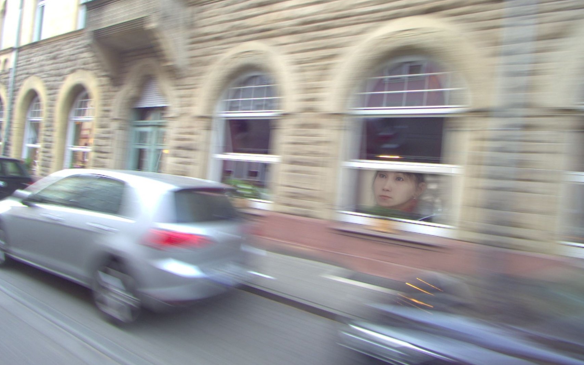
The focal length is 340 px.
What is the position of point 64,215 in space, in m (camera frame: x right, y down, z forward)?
(-2.55, 0.36, 3.72)

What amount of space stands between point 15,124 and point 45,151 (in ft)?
9.02

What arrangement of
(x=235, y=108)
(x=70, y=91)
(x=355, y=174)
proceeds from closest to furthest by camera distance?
(x=355, y=174) → (x=235, y=108) → (x=70, y=91)

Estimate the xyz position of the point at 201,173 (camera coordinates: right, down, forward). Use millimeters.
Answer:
(-2107, -196, 7813)

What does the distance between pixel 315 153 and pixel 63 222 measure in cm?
411

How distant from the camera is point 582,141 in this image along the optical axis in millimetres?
4691

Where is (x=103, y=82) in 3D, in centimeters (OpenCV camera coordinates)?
(-552, -280, 985)

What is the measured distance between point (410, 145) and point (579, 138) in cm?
1167

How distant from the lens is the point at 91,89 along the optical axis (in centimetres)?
1019

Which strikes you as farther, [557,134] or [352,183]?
[352,183]

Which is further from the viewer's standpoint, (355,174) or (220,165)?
(220,165)

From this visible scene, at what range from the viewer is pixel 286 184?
21.5ft

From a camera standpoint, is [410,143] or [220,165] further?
[410,143]

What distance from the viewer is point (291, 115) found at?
662cm

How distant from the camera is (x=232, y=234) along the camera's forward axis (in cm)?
367

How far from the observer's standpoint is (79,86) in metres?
10.7

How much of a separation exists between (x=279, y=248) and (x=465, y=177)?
3.42m

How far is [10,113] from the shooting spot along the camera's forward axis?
12.9 metres

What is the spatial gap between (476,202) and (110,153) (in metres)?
9.11

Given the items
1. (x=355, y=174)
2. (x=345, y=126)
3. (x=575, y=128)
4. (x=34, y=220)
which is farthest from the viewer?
(x=355, y=174)

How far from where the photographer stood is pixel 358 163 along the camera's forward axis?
20.5ft

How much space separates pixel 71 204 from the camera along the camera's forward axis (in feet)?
12.3

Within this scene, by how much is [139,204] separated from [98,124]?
7.88 m
